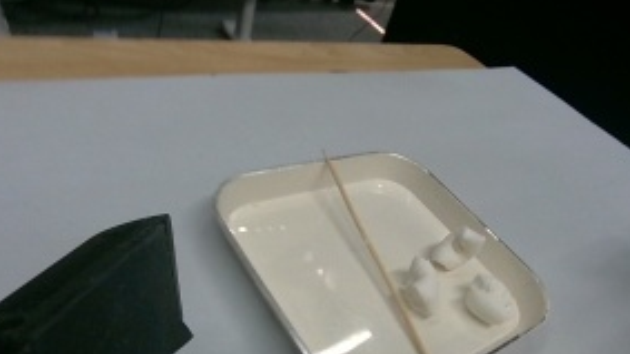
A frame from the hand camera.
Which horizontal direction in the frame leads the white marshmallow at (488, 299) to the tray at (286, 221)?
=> Left
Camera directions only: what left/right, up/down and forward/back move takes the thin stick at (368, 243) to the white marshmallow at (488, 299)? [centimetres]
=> 6.4 centimeters to the right, 2.9 centimeters down, 1.9 centimeters back
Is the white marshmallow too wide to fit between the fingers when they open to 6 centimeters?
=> No
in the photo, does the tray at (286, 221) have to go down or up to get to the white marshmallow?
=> Down
